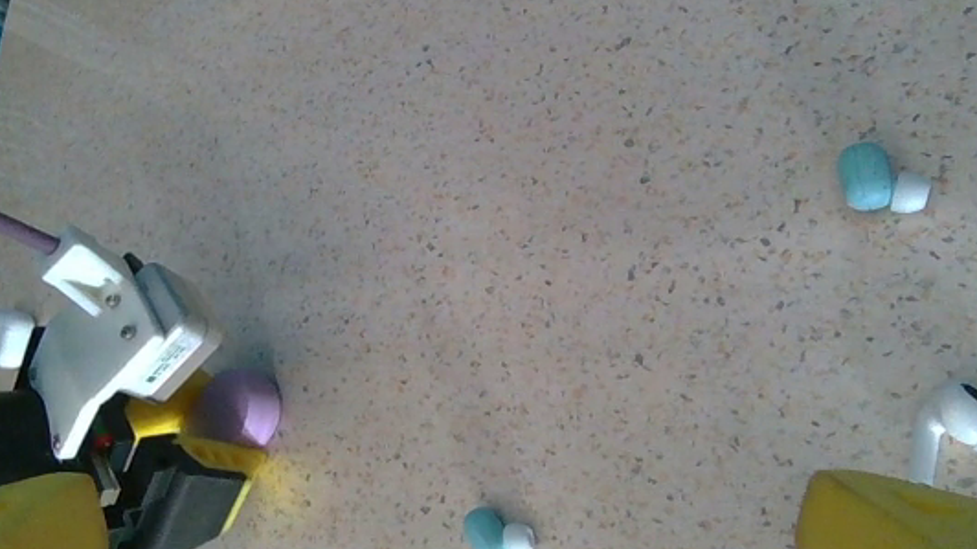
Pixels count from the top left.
the teal earbud at (496, 535) left-right offset from the fingertips	right by 20mm
the white stemmed earbud at (959, 425) depth along approach from fingertips	81mm
remaining stroke from the gripper tips to the teal earbud at (496, 535)	121mm
Image vertical correction to aim the fingers at the teal earbud at (496, 535)	down
lateral correction for the white stemmed earbud at (959, 425)	right
